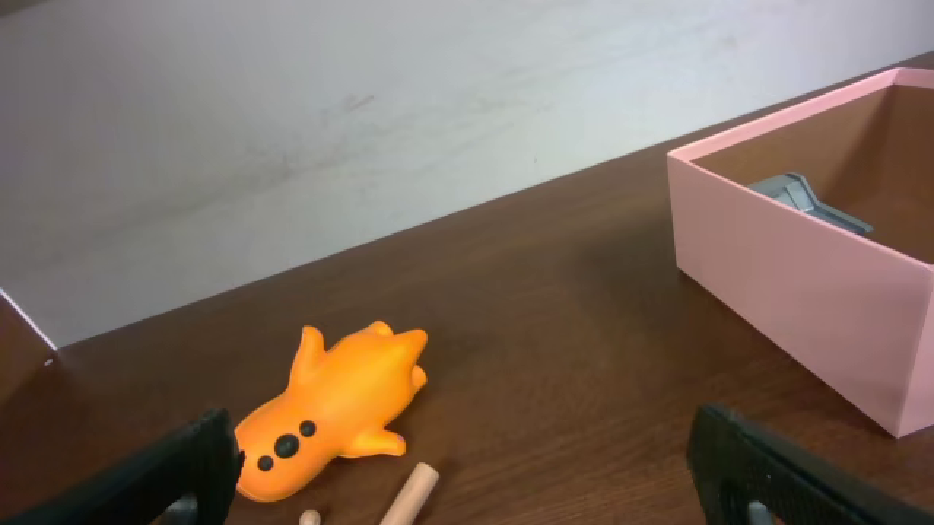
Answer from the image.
> The orange toy at [355, 384] sits on which side of the fingers, left or right?
left
> Please estimate how far the orange toy at [355, 384] lies ahead of the gripper tips along its pointing axis. (Unit: mm) Leave out the unit.
172
